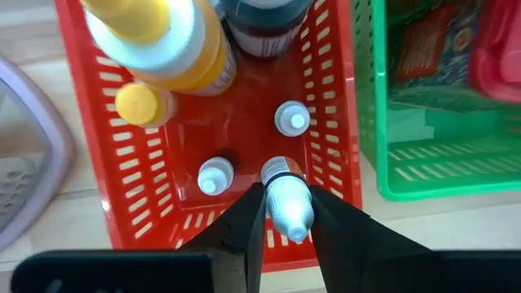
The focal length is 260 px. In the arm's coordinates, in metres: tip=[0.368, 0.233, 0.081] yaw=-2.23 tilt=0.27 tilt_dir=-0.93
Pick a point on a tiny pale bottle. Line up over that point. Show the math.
Tiny pale bottle: at (286, 203)
Going straight down, the gripper lands at: (287, 195)
Offset right in the picture ≈ -0.004 m
Offset up in the picture ≈ 0.003 m
Picture right, in the arm's axes = (cos(yaw), sin(yaw)) = (cos(-2.23), sin(-2.23)) = (-0.612, -0.790)
Picture up, in the arm's axes = (-sin(yaw), cos(yaw)) = (0.790, -0.612)
Move = offset right · picture right + offset up · picture up = -0.004 · (-0.612, -0.790) + 0.003 · (0.790, -0.612) = (0.005, 0.001) m
Goal = tip + move = (0.368, 0.233) + (0.005, 0.001) = (0.373, 0.234) m
Length of the move = √(0.005² + 0.001²) = 0.005 m
Lined up before moving (within 0.02 m)? 0.005 < 0.02, so yes
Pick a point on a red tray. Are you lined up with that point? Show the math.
Red tray: at (130, 163)
Going straight down, the gripper lands at: (287, 195)
Offset right in the picture ≈ -0.074 m
Offset up in the picture ≈ 0.011 m
Picture right, in the arm's axes = (cos(yaw), sin(yaw)) = (cos(-2.23), sin(-2.23)) = (-0.612, -0.790)
Picture up, in the arm's axes = (-sin(yaw), cos(yaw)) = (0.790, -0.612)
Move = offset right · picture right + offset up · picture up = -0.074 · (-0.612, -0.790) + 0.011 · (0.790, -0.612) = (0.054, 0.052) m
Goal = tip + move = (0.368, 0.233) + (0.054, 0.052) = (0.422, 0.285) m
Length of the move = √(0.054² + 0.052²) = 0.075 m
Lined up (within 0.02 m)? 0.075 ≥ 0.02, so no
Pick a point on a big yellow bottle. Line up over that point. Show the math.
Big yellow bottle: at (171, 41)
Going straight down, the gripper lands at: (287, 195)
Offset right in the picture ≈ -0.036 m
Offset up in the picture ≈ 0.050 m
Picture right, in the arm's axes = (cos(yaw), sin(yaw)) = (cos(-2.23), sin(-2.23)) = (-0.612, -0.790)
Picture up, in the arm's axes = (-sin(yaw), cos(yaw)) = (0.790, -0.612)
Move = offset right · picture right + offset up · picture up = -0.036 · (-0.612, -0.790) + 0.050 · (0.790, -0.612) = (0.062, -0.002) m
Goal = tip + move = (0.368, 0.233) + (0.062, -0.002) = (0.430, 0.231) m
Length of the move = √(0.062² + (-0.002)²) = 0.062 m
Lined up before moving (within 0.02 m)? 0.062 ≥ 0.02, so no
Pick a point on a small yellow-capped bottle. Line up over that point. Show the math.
Small yellow-capped bottle: at (140, 103)
Going straight down, the gripper lands at: (287, 195)
Offset right in the picture ≈ -0.057 m
Offset up in the picture ≈ 0.037 m
Picture right, in the arm's axes = (cos(yaw), sin(yaw)) = (cos(-2.23), sin(-2.23)) = (-0.612, -0.790)
Picture up, in the arm's axes = (-sin(yaw), cos(yaw)) = (0.790, -0.612)
Move = offset right · picture right + offset up · picture up = -0.057 · (-0.612, -0.790) + 0.037 · (0.790, -0.612) = (0.064, 0.022) m
Goal = tip + move = (0.368, 0.233) + (0.064, 0.022) = (0.432, 0.255) m
Length of the move = √(0.064² + 0.022²) = 0.068 m
Lined up before moving (within 0.02 m)? 0.068 ≥ 0.02, so no
